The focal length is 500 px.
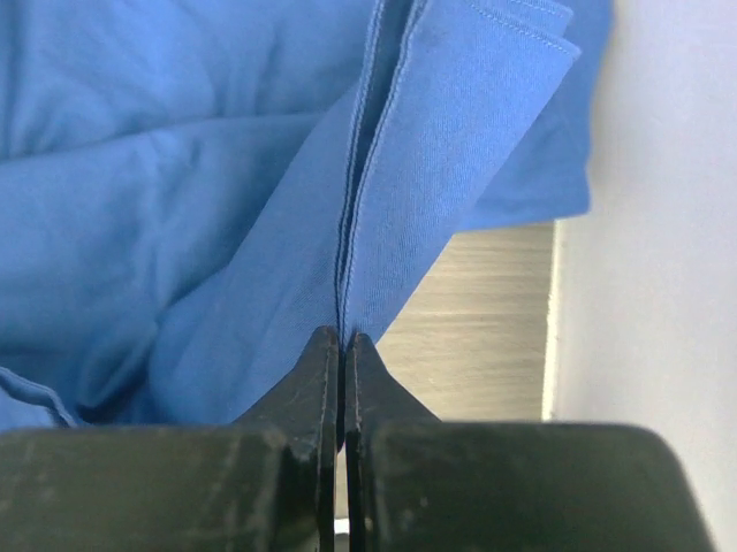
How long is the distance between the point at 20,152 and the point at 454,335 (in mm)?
319

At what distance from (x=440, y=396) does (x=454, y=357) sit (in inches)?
1.31

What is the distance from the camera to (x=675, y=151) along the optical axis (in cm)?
35.7

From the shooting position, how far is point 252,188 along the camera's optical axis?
316mm

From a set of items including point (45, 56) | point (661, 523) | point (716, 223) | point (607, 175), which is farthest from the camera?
point (607, 175)

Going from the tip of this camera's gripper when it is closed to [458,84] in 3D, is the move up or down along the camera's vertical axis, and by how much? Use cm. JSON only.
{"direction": "up", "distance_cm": 8.0}

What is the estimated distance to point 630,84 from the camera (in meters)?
0.391

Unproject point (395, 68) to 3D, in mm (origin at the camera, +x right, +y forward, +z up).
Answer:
(8, 151, 63)

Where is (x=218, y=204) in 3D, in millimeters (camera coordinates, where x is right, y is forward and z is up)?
(-94, 309, 45)

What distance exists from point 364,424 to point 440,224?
0.294 ft

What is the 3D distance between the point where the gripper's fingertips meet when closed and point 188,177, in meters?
0.205

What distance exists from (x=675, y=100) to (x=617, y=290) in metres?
0.145

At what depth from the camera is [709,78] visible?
333mm

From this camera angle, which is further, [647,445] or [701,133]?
[701,133]

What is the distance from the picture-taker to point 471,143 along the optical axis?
160mm

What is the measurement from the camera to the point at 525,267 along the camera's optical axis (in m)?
0.419

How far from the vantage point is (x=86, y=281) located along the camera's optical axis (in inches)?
11.65

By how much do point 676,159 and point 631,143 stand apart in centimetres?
4.3

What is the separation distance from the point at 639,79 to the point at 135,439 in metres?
0.444

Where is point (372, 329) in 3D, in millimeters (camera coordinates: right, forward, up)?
(1, 137, -15)

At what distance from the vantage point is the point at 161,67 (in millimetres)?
298

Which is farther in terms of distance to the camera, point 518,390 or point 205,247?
point 518,390

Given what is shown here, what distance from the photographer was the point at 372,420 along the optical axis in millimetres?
80

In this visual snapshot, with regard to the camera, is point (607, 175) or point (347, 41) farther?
point (607, 175)

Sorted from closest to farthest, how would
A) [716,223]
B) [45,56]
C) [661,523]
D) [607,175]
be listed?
[661,523]
[45,56]
[716,223]
[607,175]

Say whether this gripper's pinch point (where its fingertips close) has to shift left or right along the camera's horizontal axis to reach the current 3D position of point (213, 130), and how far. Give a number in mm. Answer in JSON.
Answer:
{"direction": "left", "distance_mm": 89}

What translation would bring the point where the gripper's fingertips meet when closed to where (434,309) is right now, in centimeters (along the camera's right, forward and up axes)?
(5.9, 24.5, -0.7)
